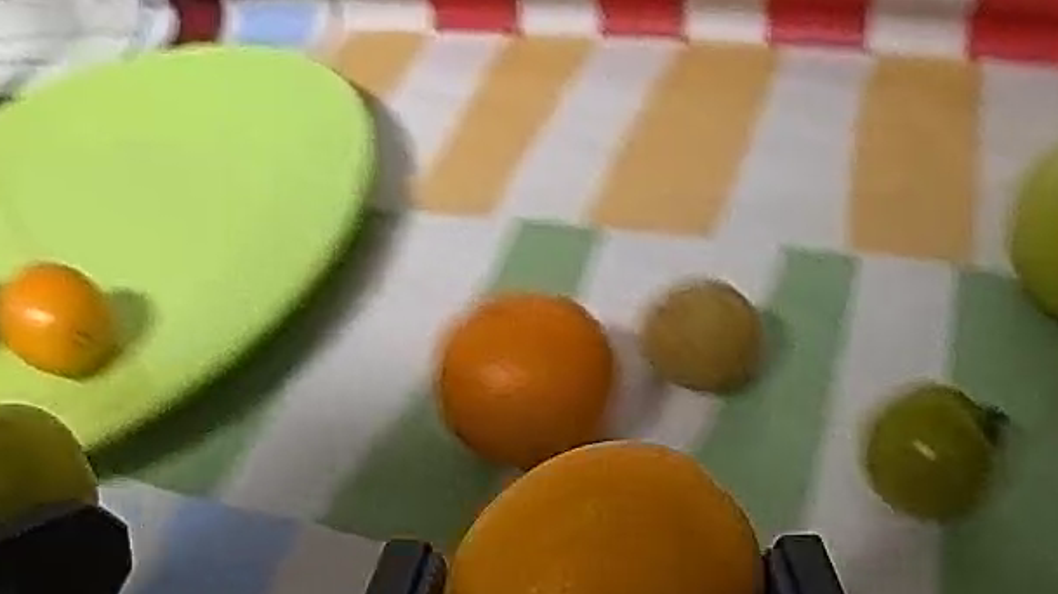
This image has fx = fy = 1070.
Which way does the small dull yellow-brown fruit seen at (x=704, y=336) slide in the picture if it's pulled away from the stem seen at (x=992, y=428), left or right? left
Listing the small dull yellow-brown fruit seen at (x=704, y=336) and the stem seen at (x=992, y=428) by position from left to right, someone accidentally reversed the order. Which ended up last, the stem seen at (x=992, y=428) or the small dull yellow-brown fruit seen at (x=704, y=336)? the small dull yellow-brown fruit
If a level laser beam moves downward across the image from its top, which of the stem seen at (x=992, y=428) or the small dull yellow-brown fruit seen at (x=704, y=336) does it cross first? the small dull yellow-brown fruit
